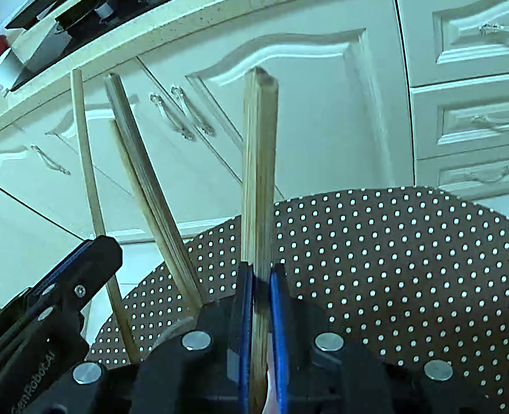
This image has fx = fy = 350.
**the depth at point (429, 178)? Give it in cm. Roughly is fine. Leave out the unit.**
77

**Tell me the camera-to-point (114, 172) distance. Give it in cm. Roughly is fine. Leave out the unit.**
83

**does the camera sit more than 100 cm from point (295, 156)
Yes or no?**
No.

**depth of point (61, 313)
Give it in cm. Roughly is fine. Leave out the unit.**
11

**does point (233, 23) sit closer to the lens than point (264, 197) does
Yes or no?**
No.

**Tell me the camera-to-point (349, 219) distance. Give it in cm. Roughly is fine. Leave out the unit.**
29

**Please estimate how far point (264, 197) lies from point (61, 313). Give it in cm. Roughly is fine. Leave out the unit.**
8

